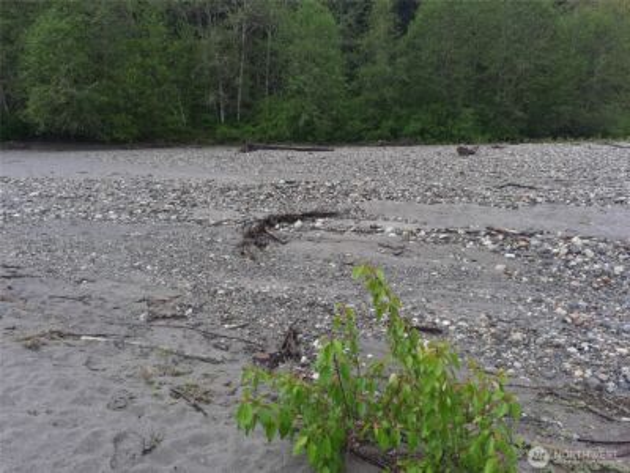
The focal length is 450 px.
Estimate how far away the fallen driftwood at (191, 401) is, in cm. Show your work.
Endpoints: (169, 390), (207, 413)
True span ≈ 25.6 cm
Span in the image = √((207 − 169)² + (413 − 390)²) = 44 px
Distance from the camera = focal length × true span ÷ span in the image = 450 × 25.6 ÷ 44 = 261.8 cm
